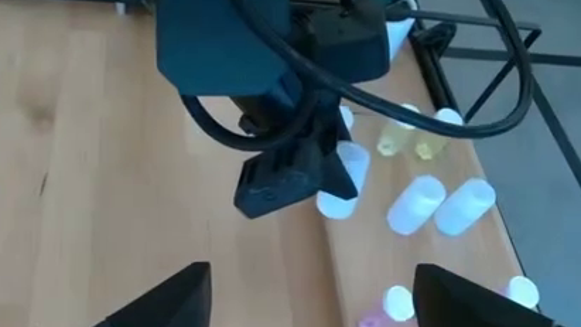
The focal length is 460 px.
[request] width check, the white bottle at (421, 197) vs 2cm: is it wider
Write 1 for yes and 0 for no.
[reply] 1
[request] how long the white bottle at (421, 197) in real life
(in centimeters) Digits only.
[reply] 6.6
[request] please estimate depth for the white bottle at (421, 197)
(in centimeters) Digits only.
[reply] 41.2
